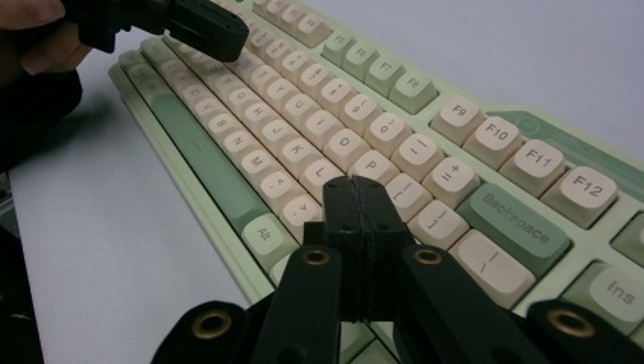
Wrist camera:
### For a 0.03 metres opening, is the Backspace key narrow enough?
yes

